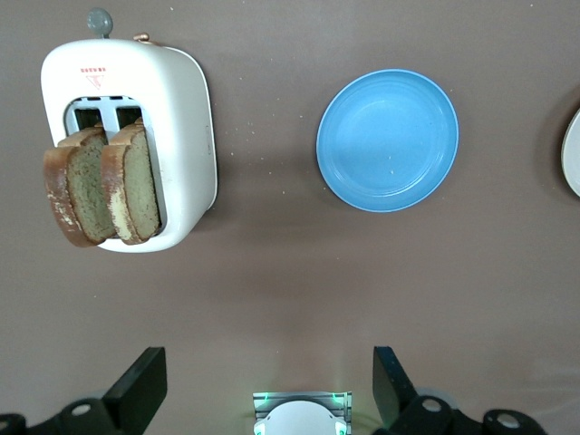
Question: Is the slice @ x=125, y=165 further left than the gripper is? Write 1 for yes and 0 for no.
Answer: 1

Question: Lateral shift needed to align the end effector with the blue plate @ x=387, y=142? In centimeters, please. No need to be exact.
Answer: Right 15 centimeters

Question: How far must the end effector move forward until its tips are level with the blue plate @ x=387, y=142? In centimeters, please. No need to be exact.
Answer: 36 centimeters

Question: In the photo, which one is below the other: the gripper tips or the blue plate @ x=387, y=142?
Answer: The gripper tips

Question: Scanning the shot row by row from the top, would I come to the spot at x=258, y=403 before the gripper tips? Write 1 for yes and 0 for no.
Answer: 0

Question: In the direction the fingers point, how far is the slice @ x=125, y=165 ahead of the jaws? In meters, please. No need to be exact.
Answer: 0.15 meters

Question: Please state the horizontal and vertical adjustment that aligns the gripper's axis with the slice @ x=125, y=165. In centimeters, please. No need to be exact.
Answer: Left 14 centimeters, up 10 centimeters

